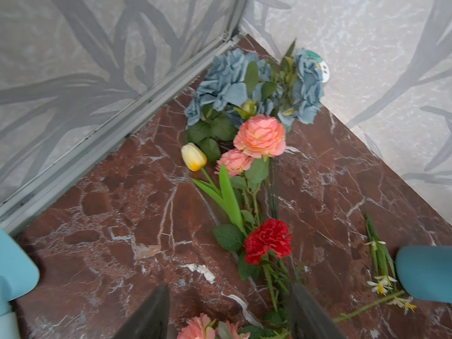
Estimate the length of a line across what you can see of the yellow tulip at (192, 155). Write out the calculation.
True size ≈ 4.5 cm
Opposite edges: (183, 145), (202, 167)
Apparent size = √((202 − 183)² + (167 − 145)²) = 29 px
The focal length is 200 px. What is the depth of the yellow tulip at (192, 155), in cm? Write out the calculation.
Distance = focal length × true size / apparent size = 200 × 4.5 / 29 = 31.0 cm
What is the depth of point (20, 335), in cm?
22.3
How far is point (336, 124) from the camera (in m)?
0.517
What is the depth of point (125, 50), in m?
0.306
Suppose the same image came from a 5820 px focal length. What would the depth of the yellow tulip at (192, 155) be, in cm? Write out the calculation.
Distance = focal length × true size / apparent size = 5820 × 4.5 / 29 = 903.1 cm
